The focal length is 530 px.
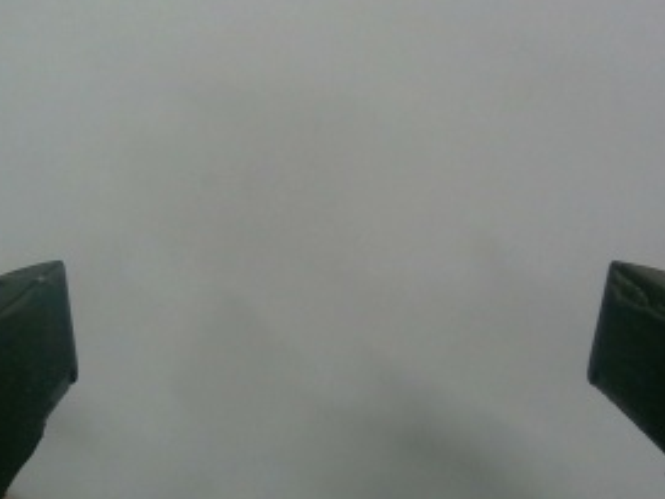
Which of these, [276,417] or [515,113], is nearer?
[276,417]

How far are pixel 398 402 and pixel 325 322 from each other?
0.028 m

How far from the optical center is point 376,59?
18.1 cm

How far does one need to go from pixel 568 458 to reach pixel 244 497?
8.3 centimetres

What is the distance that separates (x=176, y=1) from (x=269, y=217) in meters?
0.091

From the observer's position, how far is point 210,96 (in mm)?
165

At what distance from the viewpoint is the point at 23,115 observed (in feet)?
0.501

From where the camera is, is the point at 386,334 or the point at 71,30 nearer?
the point at 386,334

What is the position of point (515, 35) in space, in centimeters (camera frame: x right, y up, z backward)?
(6.5, 7.7, -19.5)

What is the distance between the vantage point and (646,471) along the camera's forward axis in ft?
0.470

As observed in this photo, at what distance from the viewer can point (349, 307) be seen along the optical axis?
5.89 inches

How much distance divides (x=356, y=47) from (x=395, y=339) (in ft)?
0.330

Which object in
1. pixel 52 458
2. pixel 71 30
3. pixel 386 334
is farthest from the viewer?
pixel 71 30

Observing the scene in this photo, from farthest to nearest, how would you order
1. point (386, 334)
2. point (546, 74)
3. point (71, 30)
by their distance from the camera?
point (546, 74)
point (71, 30)
point (386, 334)

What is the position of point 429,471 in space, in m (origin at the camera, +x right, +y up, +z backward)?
(0.024, -0.055, -0.134)

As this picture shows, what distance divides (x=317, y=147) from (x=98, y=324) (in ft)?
0.269

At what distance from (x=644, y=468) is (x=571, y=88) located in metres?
0.120

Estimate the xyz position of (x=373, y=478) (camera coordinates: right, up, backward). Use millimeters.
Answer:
(10, -56, -131)

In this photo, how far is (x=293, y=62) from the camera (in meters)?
0.176

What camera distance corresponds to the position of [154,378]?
0.132 metres

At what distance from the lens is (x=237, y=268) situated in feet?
0.472

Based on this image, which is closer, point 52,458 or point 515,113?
point 52,458

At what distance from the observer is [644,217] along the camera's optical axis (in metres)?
0.172
